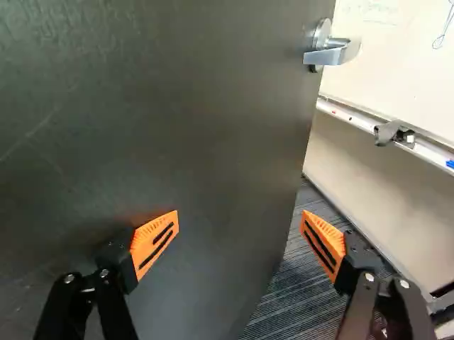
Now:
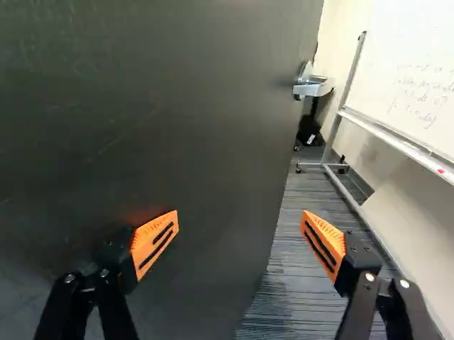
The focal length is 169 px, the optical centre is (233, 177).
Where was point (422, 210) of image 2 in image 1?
[334, 147]
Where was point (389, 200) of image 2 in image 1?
[313, 147]
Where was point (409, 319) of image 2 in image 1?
on the gripper
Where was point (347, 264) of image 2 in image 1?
on the gripper
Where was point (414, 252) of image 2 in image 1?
[336, 181]
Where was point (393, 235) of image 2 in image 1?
[321, 173]
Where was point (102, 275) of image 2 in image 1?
on the gripper
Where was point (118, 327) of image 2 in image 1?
on the gripper
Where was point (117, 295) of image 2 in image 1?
on the gripper
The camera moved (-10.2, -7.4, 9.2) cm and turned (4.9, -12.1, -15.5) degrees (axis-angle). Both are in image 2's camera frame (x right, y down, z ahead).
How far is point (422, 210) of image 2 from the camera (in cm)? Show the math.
Match in image 1: (334, 147)
Lens distortion: too large to triangulate
Estimated depth ≈ 91.1 cm
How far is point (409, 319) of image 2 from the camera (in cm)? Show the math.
Match in image 1: it moves with the camera, so can't triangulate
Estimated depth ≈ 7.8 cm
